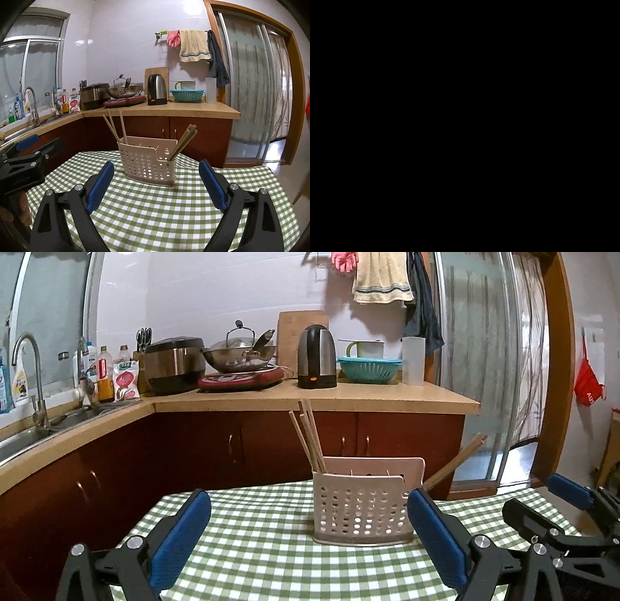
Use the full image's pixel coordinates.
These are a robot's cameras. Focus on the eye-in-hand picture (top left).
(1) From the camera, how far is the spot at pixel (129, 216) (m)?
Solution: 0.252 metres.
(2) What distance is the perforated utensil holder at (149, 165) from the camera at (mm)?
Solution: 345 millimetres.
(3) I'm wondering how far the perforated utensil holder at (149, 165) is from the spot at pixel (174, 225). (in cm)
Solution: 19.2 centimetres.
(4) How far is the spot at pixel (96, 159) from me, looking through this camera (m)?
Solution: 0.535 metres.
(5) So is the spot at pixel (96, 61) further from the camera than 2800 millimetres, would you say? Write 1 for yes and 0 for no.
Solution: 0
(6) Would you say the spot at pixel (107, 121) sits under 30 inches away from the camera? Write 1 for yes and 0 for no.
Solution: 1
